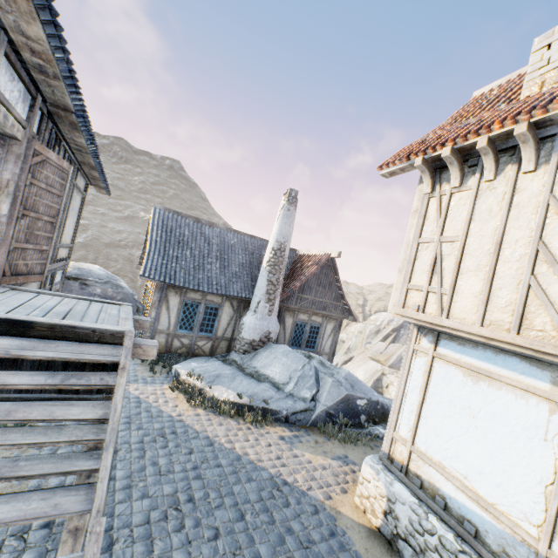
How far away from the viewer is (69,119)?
4.41 m

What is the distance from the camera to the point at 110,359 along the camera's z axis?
3033 mm

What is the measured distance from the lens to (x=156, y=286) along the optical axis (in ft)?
35.5

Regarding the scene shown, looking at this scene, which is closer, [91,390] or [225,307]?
[91,390]

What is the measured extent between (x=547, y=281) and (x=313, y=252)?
11.2 meters

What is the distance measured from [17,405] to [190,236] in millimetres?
10603

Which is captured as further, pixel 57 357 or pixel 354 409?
pixel 354 409

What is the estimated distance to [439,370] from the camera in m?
5.06

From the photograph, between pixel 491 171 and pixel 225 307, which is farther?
pixel 225 307

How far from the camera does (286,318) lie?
1300 cm

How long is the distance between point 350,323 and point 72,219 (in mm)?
45918

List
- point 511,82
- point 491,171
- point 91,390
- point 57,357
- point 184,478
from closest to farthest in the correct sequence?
point 57,357
point 91,390
point 491,171
point 184,478
point 511,82

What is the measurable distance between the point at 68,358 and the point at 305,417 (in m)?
7.33

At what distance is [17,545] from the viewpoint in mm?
3584

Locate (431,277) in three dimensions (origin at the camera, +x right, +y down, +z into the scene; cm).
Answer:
(270, -2, 495)

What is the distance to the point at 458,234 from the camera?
15.4ft

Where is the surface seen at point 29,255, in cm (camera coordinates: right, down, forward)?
(-410, -38, 458)

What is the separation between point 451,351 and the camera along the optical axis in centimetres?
495

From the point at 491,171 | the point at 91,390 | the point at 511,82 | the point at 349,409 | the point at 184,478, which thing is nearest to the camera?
the point at 91,390

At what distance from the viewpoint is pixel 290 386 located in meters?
9.52

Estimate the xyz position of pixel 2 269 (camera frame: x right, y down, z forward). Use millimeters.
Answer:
(-4023, -133, 4055)

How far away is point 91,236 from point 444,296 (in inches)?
1996

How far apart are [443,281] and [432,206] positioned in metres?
1.52
